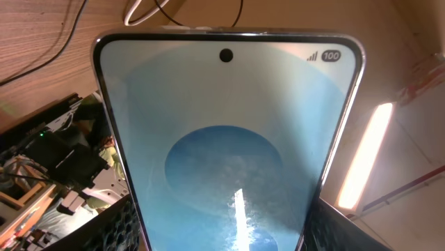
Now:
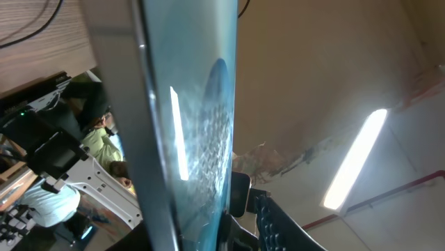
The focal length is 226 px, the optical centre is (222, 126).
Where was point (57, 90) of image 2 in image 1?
[70, 111]
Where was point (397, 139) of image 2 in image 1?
[406, 131]
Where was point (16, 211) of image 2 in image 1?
[33, 237]
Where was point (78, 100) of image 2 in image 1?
[86, 121]
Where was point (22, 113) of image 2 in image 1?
[41, 134]
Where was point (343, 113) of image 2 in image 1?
hidden
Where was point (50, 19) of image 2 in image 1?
[64, 46]
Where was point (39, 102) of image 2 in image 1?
[55, 123]
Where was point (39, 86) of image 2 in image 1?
[54, 108]
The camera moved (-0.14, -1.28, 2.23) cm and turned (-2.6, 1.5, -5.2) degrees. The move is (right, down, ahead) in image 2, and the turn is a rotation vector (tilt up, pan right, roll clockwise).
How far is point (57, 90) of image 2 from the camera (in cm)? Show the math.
Match in image 1: (70, 111)
Lens distortion: small
Corrected for the turn = (70, 111) rotated by (2.6, -1.5, 5.2) degrees = (63, 86)
Shift in x = 63 - 57 = 6 px, too small to triangulate
Depth by eye ≈ 49.5 cm
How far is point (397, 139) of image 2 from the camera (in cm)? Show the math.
Match in image 1: (406, 131)
Lens distortion: small
Corrected for the turn = (406, 131) rotated by (2.6, -1.5, 5.2) degrees = (395, 137)
Shift in x = 395 - 397 = -2 px, too small to triangulate
Depth by eye ≈ 259.9 cm
